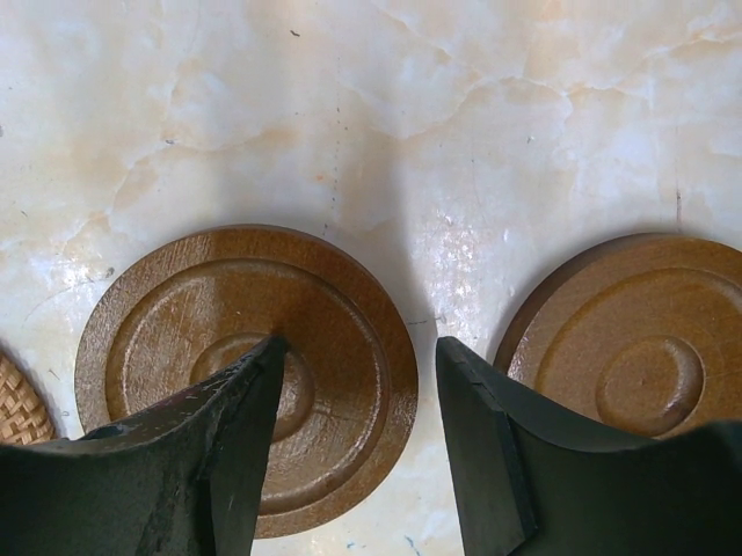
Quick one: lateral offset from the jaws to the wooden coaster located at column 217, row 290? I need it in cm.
4.5 cm left.

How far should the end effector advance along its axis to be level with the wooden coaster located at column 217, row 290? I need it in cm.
0.9 cm.

